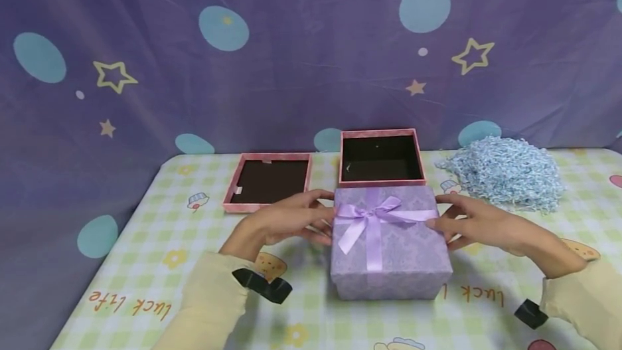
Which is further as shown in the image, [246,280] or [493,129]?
[493,129]

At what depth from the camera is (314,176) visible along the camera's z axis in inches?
26.64

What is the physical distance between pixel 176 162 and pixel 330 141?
355 millimetres

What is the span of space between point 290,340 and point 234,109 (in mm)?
459

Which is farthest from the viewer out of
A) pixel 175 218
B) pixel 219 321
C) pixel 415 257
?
pixel 175 218

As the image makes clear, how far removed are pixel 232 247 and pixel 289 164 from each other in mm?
352

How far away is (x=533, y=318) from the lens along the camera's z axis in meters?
0.33

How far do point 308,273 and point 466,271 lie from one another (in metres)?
0.25

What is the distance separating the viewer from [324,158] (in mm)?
712

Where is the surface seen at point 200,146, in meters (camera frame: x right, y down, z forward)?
(-0.246, -0.072, 0.739)

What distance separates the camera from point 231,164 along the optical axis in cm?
72.4

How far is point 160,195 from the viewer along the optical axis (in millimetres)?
689

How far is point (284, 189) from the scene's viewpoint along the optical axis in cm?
69.3

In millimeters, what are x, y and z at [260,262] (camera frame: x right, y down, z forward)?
(-83, 164, 545)

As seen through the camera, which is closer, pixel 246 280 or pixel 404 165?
pixel 246 280

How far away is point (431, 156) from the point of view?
655mm

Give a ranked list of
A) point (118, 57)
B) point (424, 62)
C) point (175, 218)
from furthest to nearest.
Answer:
point (175, 218), point (118, 57), point (424, 62)

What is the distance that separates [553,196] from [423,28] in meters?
0.39

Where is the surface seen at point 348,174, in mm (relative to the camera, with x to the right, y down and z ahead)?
(79, -1, 662)

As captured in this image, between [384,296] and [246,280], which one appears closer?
[246,280]

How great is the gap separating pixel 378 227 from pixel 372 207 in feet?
0.11

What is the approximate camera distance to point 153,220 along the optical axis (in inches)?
25.41

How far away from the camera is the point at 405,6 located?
445mm
